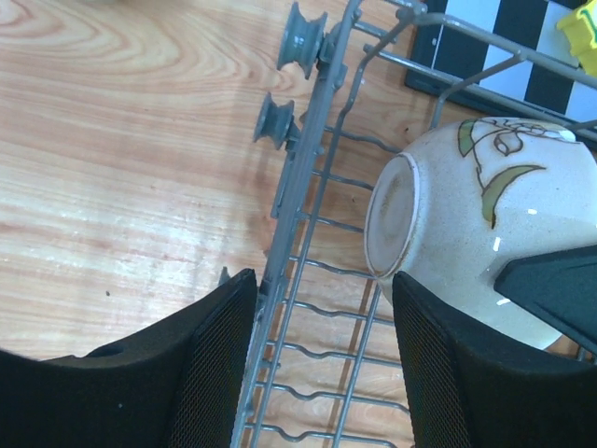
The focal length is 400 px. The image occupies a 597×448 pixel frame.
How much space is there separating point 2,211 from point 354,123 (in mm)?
222

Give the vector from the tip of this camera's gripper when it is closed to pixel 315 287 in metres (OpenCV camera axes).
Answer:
(0.004, 0.024, 0.127)

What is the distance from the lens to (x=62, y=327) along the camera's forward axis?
0.838 feet

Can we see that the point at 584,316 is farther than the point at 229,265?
No

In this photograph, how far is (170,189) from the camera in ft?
0.851

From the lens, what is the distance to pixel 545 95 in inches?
10.65

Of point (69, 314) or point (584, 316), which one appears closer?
point (584, 316)

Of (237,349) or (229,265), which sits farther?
(229,265)

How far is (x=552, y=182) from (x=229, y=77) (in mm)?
197

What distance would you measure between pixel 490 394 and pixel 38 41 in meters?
0.290

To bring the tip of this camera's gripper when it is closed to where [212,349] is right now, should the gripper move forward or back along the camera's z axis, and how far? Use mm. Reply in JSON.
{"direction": "back", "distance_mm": 55}

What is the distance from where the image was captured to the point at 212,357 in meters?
0.093

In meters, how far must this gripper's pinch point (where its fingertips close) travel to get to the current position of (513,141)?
0.090

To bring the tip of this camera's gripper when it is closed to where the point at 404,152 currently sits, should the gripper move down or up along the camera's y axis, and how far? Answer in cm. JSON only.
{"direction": "up", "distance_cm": 5.1}

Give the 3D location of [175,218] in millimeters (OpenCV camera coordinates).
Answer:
(-77, -3, 261)

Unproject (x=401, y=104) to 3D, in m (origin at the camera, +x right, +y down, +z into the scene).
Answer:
(0.072, -0.083, 0.276)

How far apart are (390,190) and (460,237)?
0.140 feet

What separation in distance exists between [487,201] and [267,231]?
0.156 meters

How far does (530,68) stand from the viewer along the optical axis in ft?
0.877

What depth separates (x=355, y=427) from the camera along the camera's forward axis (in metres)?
0.287

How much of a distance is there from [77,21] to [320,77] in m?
0.164

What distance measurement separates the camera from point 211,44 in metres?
0.257

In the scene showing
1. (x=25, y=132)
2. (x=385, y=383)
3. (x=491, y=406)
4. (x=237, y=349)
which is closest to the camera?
(x=491, y=406)

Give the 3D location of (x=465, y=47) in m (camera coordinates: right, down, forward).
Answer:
(0.111, -0.117, 0.260)

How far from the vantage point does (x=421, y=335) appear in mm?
100

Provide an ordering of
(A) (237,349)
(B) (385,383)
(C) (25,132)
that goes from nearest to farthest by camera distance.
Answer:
(A) (237,349)
(C) (25,132)
(B) (385,383)

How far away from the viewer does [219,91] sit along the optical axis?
0.851 feet
